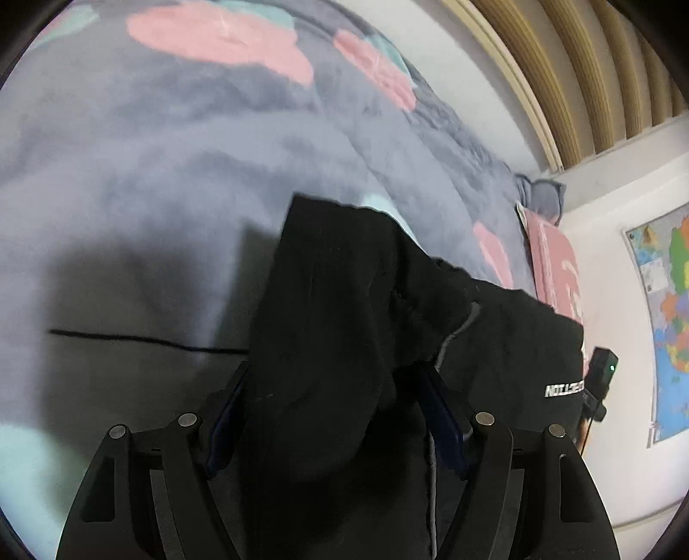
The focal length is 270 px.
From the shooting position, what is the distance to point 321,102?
0.737 ft

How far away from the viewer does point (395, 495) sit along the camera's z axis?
0.295ft

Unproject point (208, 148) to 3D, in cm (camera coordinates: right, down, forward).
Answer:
(-8.1, -8.9, 13.1)

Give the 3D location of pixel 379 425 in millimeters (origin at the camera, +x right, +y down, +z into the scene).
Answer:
(16, 56, 102)

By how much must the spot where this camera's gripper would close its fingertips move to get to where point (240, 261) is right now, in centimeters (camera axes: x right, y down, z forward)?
(-5.2, -5.2, 0.2)

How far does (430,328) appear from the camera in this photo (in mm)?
118

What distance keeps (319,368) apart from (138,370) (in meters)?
0.080

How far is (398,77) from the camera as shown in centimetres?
39.3

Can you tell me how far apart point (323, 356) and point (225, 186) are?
11.1 cm

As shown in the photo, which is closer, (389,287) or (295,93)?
(389,287)

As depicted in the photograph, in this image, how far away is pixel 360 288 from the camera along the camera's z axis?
0.347 ft

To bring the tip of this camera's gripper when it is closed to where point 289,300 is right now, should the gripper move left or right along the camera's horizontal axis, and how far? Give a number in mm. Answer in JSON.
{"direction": "left", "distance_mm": 20}

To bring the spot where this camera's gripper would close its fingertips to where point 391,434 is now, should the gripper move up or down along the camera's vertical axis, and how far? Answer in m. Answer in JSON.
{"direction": "down", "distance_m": 0.025}

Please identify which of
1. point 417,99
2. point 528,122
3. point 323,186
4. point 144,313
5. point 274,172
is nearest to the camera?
point 144,313

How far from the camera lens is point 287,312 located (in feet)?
0.339

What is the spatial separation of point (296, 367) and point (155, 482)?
0.300 ft

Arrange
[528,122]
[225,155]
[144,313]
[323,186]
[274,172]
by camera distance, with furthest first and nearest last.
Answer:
[528,122], [323,186], [274,172], [225,155], [144,313]

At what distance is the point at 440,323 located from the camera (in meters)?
0.120

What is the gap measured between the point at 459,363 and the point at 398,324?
4.5cm

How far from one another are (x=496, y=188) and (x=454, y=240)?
1.510 feet

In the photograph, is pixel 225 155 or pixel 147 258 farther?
pixel 225 155

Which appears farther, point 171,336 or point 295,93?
point 295,93

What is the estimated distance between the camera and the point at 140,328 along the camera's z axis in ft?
0.301

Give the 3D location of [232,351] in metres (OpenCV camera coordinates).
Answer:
(-0.052, 0.028, 0.118)

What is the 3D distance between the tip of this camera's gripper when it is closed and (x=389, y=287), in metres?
0.045

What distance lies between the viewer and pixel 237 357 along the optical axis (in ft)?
0.387

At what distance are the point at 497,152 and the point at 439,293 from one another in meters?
0.899
